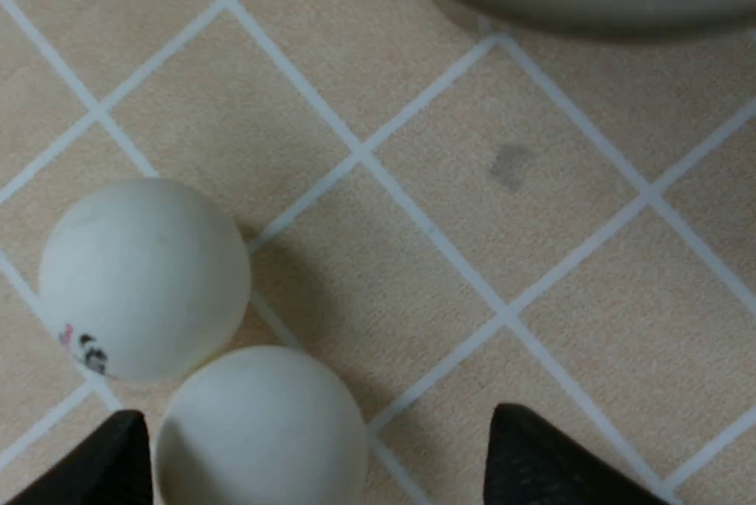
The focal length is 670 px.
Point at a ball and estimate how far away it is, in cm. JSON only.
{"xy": [145, 259], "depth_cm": 11.6}
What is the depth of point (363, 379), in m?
0.149
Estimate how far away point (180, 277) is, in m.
0.117
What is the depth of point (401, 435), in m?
0.147
